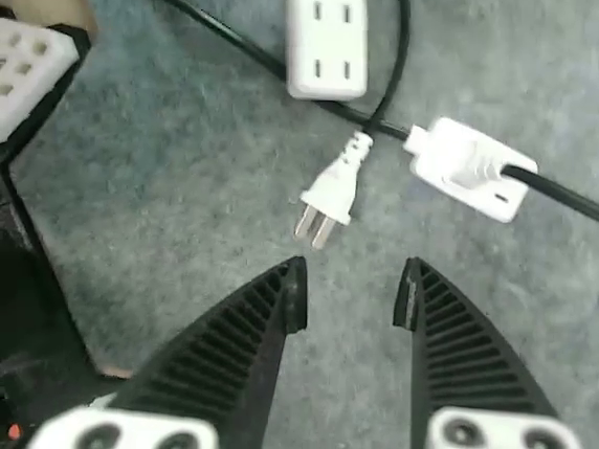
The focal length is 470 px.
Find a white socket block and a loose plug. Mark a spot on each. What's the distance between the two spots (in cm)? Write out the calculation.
White socket block: pixel (326, 36), depth: about 18.4 cm
Loose plug: pixel (330, 192), depth: about 20.0 cm
Difference in the image plane: about 6.1 cm
Depth difference = 20.0 - 18.4 = 1.6 cm
Total distance = sqrt(difference in the image plane^2 + depth difference^2) = sqrt(6.1^2 + 1.6^2) = 6.3 cm
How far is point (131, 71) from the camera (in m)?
0.198
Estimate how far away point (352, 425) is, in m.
0.237
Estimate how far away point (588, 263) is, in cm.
23.9
